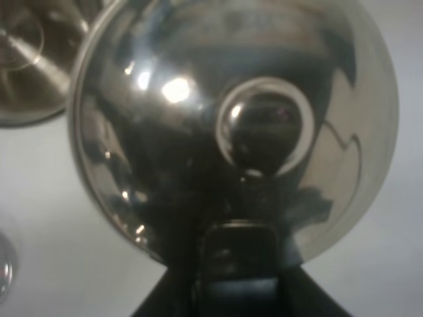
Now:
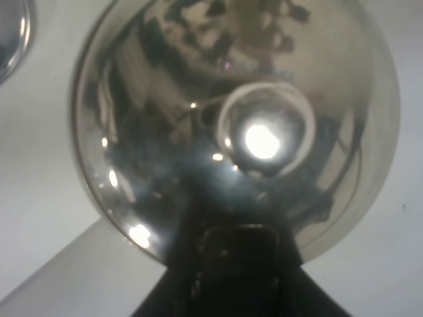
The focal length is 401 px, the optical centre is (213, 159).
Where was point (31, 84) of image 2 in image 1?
[30, 287]
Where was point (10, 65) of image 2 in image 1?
[11, 280]
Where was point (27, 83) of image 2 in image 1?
[27, 287]
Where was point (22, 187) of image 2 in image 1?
out of view
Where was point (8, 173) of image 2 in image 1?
out of view
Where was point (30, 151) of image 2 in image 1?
out of view
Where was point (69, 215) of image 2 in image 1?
out of view
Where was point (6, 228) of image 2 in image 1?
out of view
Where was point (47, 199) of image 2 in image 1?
out of view
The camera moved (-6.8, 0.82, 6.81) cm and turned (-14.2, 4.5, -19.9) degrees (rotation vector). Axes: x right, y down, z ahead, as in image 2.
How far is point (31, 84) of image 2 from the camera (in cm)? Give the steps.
Same point in image 1: (30, 287)
Lens distortion: small
Without the rotation = (30, 287) rotated by (14.2, -4.5, 19.9) degrees = (-20, 113)
Parallax in x = -20 − 31 = -51 px
Pixels from centre = -20 − 213 = -233 px
Depth = (focal length × move right − pixels from centre × move ahead) ÷ parallax = (401 × (-6.8) − (-233) × 6.81) ÷ (-51) = (-2726.8 − (-1586.73)) ÷ (-51) = -1140.07 ÷ (-51) = 22.4 cm
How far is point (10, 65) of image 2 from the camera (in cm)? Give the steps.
Same point in image 1: (11, 280)
Lens distortion: small
Without the rotation = (11, 280) rotated by (14.2, -4.5, 19.9) degrees = (-38, 100)
Parallax in x = -38 − 10 = -48 px
Pixels from centre = -38 − 213 = -251 px
Depth = (focal length × move right − pixels from centre × move ahead) ÷ parallax = (401 × (-6.8) − (-251) × 6.81) ÷ (-48) = (-2726.8 − (-1709.31)) ÷ (-48) = -1017.49 ÷ (-48) = 21.2 cm
